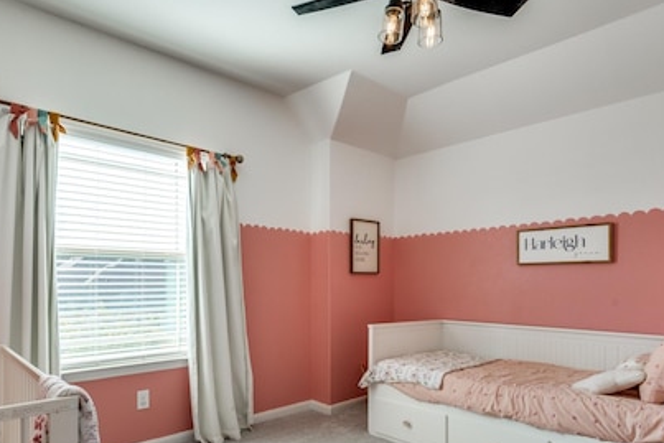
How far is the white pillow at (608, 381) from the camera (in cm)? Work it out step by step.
Opposite edges: (576, 390), (643, 367)
Real size ≈ 35.9 cm
Apparent size = √((643 − 576)² + (390 − 367)²) = 71 px
Focal length ≈ 460 px
Distance from the camera = focal length × real size / apparent size = 460 × 35.9 / 71 = 232.6 cm
